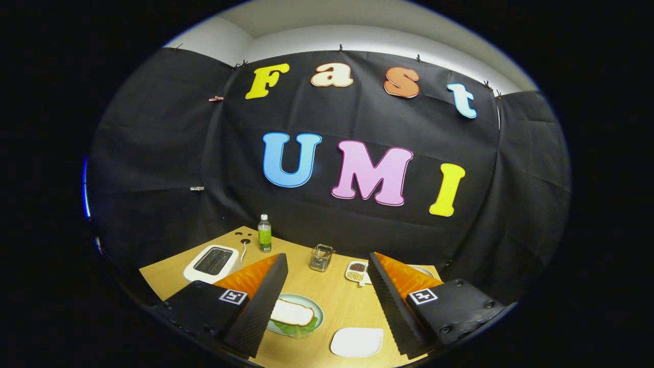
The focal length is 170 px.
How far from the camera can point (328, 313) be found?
0.390m

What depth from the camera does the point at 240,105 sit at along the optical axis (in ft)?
2.858

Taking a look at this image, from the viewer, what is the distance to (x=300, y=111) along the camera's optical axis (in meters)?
0.799

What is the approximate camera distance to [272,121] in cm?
83.7

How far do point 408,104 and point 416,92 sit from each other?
11.9 cm

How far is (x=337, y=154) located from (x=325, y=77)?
21.42 inches

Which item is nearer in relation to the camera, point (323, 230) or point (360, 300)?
point (360, 300)

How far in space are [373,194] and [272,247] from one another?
1.889ft

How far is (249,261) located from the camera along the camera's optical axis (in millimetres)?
601

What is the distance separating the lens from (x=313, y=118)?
2.589ft

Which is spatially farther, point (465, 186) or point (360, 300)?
point (465, 186)

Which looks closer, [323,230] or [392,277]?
[392,277]

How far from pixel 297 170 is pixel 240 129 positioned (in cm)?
52.4

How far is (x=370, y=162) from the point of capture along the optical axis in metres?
0.760

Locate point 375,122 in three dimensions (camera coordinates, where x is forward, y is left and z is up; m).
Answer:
(0.733, -0.211, 0.376)

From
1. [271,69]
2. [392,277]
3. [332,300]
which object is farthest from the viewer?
[271,69]

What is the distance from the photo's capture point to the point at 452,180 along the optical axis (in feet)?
2.256

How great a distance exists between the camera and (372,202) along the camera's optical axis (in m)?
0.780

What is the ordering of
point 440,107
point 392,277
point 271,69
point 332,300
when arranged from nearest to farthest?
point 392,277 → point 332,300 → point 440,107 → point 271,69

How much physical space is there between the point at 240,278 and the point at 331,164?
2.434ft

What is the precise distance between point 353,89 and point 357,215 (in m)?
0.751

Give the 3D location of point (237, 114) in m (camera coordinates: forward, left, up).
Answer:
(0.880, 0.625, 0.584)

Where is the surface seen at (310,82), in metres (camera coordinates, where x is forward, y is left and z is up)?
(0.765, 0.122, 0.714)
